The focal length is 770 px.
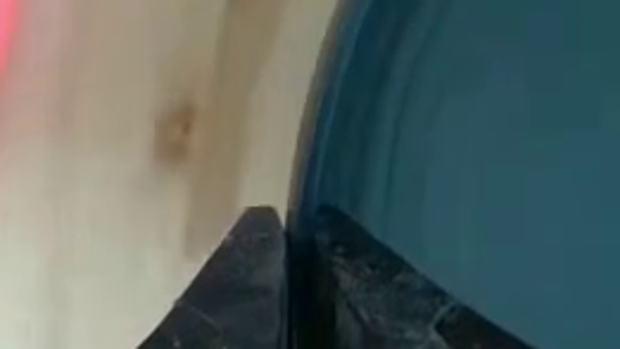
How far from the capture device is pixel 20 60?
0.514 feet

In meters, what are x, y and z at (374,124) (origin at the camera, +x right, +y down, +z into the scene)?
(0.009, -0.008, 0.120)

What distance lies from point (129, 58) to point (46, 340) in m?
0.068

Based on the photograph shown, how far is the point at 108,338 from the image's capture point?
17.9 cm

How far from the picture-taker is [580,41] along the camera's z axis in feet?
0.430

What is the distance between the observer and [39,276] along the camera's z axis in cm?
17.0

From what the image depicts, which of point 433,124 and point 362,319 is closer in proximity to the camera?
point 362,319

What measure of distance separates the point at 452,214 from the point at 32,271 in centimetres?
9.6

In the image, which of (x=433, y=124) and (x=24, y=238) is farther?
(x=24, y=238)

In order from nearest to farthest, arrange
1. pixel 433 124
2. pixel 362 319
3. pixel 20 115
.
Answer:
pixel 362 319
pixel 433 124
pixel 20 115

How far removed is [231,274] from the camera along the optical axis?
81 mm

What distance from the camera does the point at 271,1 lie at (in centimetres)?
16.9

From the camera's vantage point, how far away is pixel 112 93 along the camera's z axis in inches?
6.48

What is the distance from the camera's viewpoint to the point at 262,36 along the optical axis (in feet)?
0.560

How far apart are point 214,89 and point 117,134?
24 millimetres

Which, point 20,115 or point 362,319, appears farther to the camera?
point 20,115

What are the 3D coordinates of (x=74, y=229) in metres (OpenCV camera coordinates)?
(-0.053, 0.012, 0.170)

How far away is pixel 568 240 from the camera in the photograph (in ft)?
0.459

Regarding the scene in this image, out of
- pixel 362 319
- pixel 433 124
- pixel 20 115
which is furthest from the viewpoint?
pixel 20 115

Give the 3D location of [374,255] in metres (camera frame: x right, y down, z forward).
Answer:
(0.007, 0.009, 0.088)

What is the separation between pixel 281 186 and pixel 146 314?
0.143 ft
